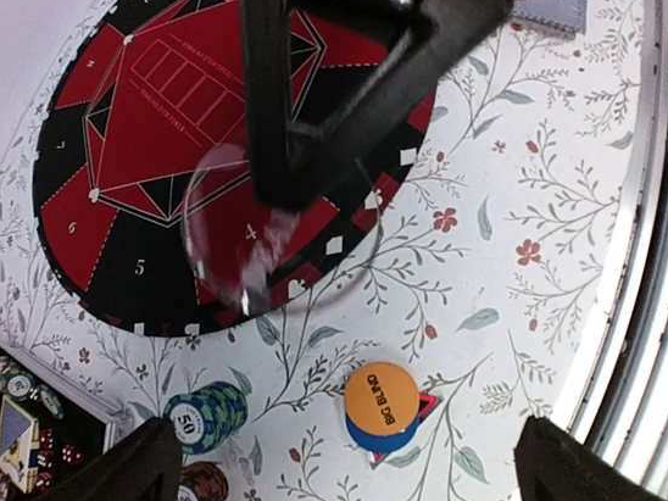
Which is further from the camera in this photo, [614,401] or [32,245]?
[32,245]

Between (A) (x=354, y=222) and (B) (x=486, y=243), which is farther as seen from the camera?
(A) (x=354, y=222)

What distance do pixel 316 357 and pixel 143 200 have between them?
0.214 meters

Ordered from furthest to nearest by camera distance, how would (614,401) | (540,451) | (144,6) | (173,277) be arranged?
(144,6)
(173,277)
(614,401)
(540,451)

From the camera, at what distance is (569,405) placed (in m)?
0.236

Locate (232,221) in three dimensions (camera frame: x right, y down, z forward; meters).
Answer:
(-0.081, -0.023, 0.323)

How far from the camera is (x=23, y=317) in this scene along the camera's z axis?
0.382m

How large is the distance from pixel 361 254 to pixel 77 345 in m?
0.293

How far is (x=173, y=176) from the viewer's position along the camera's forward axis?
0.350 meters

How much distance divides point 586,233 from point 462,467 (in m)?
0.182

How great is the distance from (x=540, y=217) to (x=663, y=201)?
0.112 m

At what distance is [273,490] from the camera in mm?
275

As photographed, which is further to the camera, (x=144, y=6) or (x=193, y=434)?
(x=144, y=6)

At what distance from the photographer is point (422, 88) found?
9.7 centimetres

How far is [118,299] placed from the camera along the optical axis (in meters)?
0.341

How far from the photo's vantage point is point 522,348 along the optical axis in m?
0.251

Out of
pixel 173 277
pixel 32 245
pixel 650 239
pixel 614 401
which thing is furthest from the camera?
pixel 32 245

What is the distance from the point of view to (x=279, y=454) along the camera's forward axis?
0.918ft

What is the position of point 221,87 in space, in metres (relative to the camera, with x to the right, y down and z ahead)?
(-0.106, -0.151, 0.357)

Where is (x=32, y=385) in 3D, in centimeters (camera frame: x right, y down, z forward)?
(-31.9, 14.5, 34.5)

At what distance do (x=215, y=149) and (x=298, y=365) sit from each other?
0.194m

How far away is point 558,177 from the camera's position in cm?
26.5

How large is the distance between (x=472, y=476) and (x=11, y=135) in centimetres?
67.7
